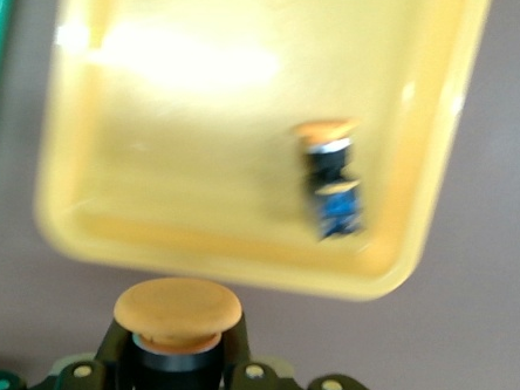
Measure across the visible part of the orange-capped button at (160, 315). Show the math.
Actual size ≈ 4.0 cm
Endpoints: (114, 315), (241, 315)
Size in pixels = 241 - 114 = 127 px
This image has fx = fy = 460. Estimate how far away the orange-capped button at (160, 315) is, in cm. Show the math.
Distance = focal length * actual size / size in pixels = 460 * 4.0 / 127 = 14.5 cm
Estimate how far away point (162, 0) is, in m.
0.303
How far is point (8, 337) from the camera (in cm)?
33.9
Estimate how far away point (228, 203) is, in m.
0.332
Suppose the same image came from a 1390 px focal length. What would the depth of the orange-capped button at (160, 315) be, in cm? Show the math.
Distance = focal length * actual size / size in pixels = 1390 * 4.0 / 127 = 43.8 cm
